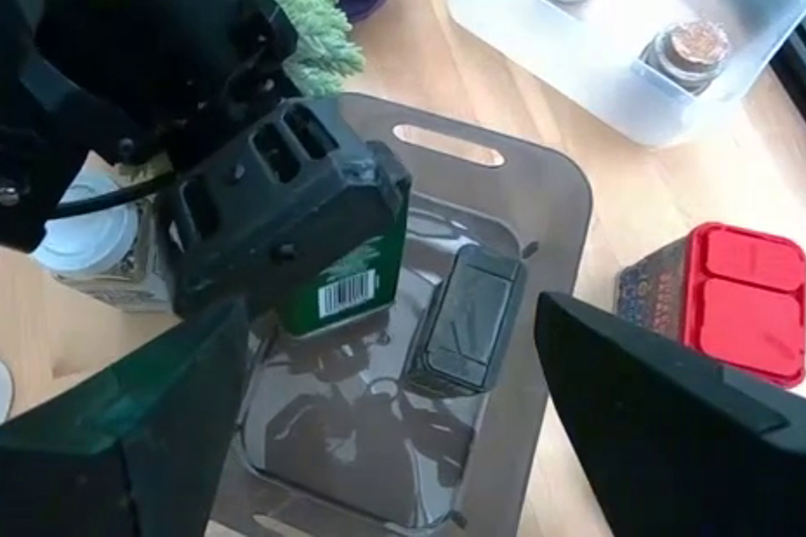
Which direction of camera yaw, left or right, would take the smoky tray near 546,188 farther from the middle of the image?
Left

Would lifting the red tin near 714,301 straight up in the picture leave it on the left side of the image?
No

